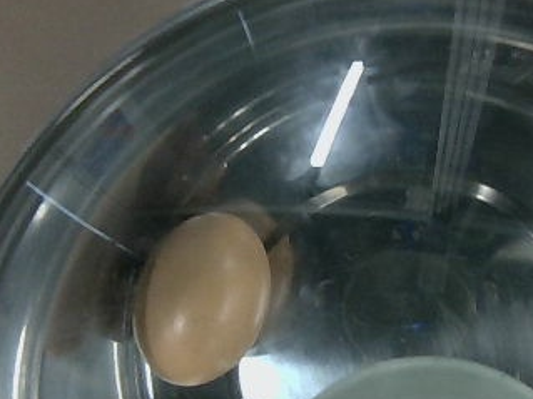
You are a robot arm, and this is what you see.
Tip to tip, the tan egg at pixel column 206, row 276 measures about 5.7 centimeters.
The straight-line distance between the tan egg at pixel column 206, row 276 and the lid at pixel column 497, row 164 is 10.6 centimeters.
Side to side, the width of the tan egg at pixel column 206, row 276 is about 4.0 centimeters.
